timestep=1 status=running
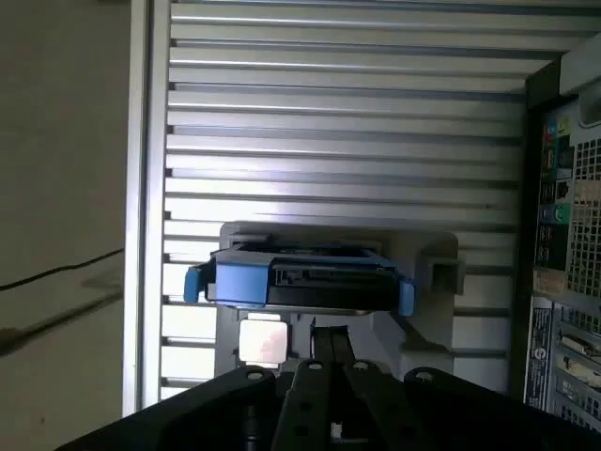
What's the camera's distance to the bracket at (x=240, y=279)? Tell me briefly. About 18.6 centimetres.
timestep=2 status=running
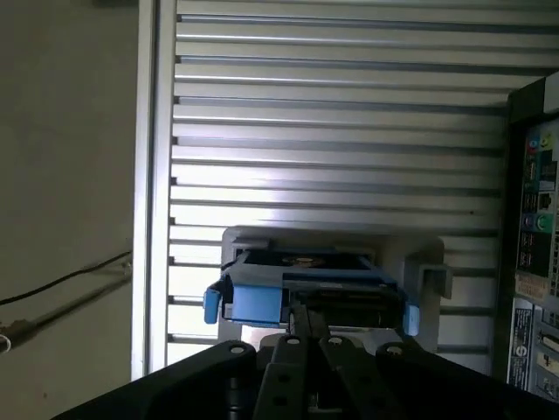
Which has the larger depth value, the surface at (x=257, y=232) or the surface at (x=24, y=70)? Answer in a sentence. The surface at (x=24, y=70) is deeper.
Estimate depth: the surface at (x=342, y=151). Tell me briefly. 33.4 centimetres, roughly.
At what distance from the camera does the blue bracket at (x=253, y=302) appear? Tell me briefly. Maybe 18.5 centimetres.
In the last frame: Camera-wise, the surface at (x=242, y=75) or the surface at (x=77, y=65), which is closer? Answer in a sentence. The surface at (x=242, y=75) is the nearer one.
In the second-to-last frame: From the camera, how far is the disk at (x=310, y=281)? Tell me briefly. 18.9 centimetres, roughly.
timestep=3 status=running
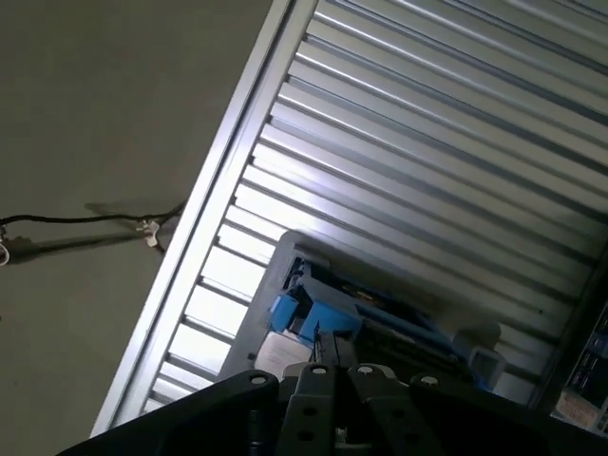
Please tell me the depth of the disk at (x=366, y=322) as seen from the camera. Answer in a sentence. I'd say 19.8 centimetres.
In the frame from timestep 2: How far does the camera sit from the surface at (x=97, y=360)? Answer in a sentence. It's 118.3 centimetres away.
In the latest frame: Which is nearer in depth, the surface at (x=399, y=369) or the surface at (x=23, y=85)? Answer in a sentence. Pretty sure it's the surface at (x=399, y=369).
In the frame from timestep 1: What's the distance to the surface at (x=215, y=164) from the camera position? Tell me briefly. Around 34.0 centimetres.
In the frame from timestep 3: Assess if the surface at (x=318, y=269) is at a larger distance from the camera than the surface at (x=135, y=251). no
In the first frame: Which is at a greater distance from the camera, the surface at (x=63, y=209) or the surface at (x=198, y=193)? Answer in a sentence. The surface at (x=63, y=209) is more distant.
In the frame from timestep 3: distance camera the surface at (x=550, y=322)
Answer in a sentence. I'd say 33.8 centimetres.
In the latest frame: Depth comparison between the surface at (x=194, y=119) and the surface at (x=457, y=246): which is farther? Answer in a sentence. The surface at (x=194, y=119) is the more distant one.
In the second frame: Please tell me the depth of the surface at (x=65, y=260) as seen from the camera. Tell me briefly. Looks like 116.5 centimetres.
